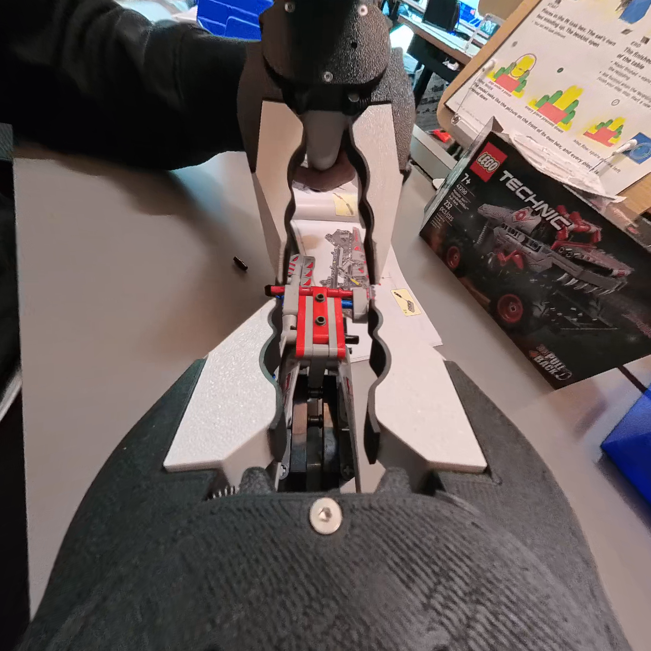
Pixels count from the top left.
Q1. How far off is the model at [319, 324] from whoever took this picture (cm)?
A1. 14.0 centimetres from the camera.

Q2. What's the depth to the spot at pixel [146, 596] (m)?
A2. I'd estimate 0.041 metres.

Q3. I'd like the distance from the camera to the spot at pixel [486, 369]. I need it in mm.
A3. Roughly 294 millimetres from the viewpoint.

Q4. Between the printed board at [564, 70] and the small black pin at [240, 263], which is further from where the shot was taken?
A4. the printed board

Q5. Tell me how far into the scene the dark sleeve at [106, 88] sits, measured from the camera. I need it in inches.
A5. It's roughly 9.6 inches from the lens.

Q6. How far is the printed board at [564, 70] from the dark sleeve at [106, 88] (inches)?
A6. I get 21.1 inches.

